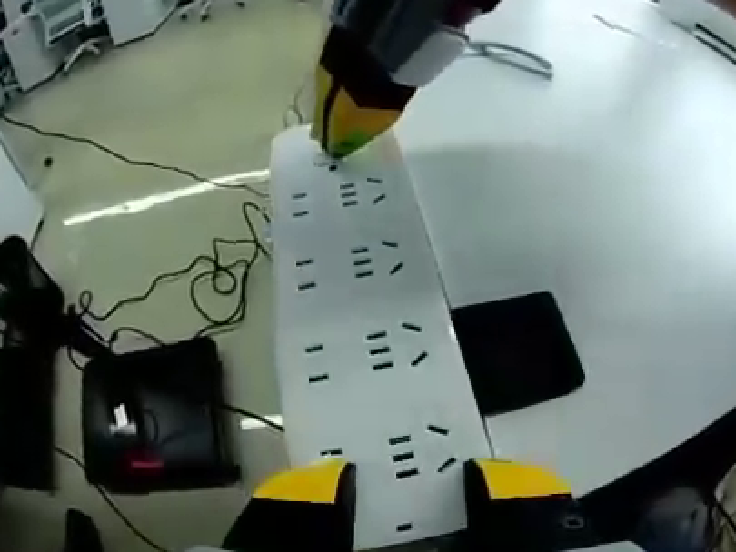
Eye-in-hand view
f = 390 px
Pixel [173, 335] appears at a camera distance of 96.3 cm.
Pixel [213, 75] is at a depth of 178.1 cm.
Of pixel [417, 149] and pixel [666, 135], the camera is farther from pixel [666, 135].
Taking depth into account, pixel [666, 135] and pixel [660, 104] are 8.4 cm apart.
Pixel [213, 75] and pixel [173, 335] sit about 154.0 cm from each other.
Relative to the camera, pixel [442, 307] sits at a depth of 15.4 cm.
